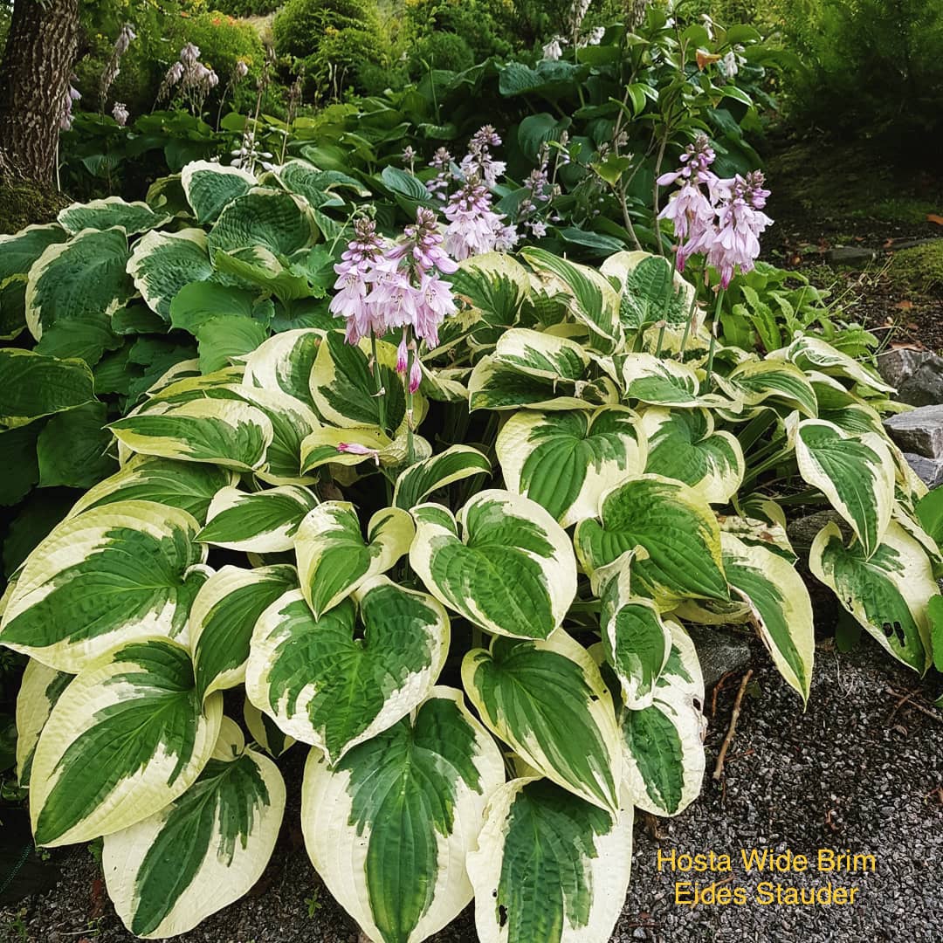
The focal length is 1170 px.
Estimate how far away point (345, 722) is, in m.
0.98
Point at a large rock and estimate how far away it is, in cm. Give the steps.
Pixel: (719, 651)
Opposite edges: (694, 625), (737, 671)
Size in pixels = sqrt((737 - 694)^2 + (671 - 625)^2) = 63 px
Physical size: about 6.7 cm
Distance = focal length * physical size / size in pixels = 1170 * 6.7 / 63 = 124.4 cm
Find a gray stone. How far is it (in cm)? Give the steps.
Pixel: (812, 529)
Opposite edges: (789, 539), (841, 517)
Size in pixels = sqrt((841 - 789)^2 + (539 - 517)^2) = 56 px
Physical size: about 6.7 cm
Distance = focal length * physical size / size in pixels = 1170 * 6.7 / 56 = 140.0 cm
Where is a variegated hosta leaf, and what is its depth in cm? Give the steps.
Pixel: (121, 742)
Opposite edges: (37, 844), (189, 659)
Size in pixels = sqrt((189 - 37)^2 + (844 - 659)^2) = 239 px
Physical size: about 20.5 cm
Distance = focal length * physical size / size in pixels = 1170 * 20.5 / 239 = 100.4 cm
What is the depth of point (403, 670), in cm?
101.6
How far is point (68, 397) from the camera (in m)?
1.30
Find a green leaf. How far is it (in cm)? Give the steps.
Pixel: (198, 844)
Opposite edges: (125, 925), (271, 763)
Size in pixels = sqrt((271 - 125)^2 + (925 - 763)^2) = 218 px
Physical size: about 19.0 cm
Distance = focal length * physical size / size in pixels = 1170 * 19.0 / 218 = 102.0 cm
